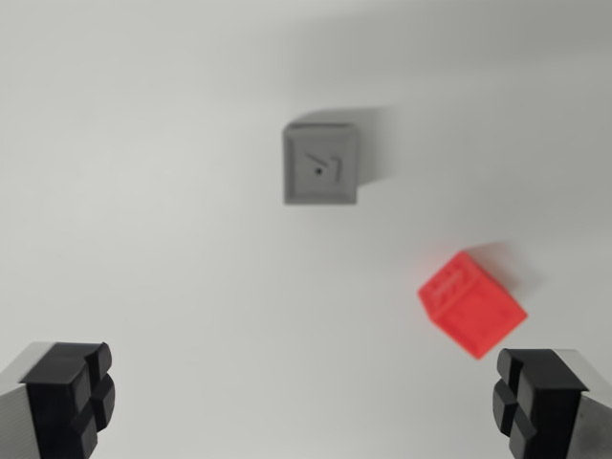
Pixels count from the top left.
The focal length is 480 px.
In reality, the red cube at <464, 300> is 7.3 cm wide.
The distance from the camera to the grey cube at <319, 150> is 34.7 cm.
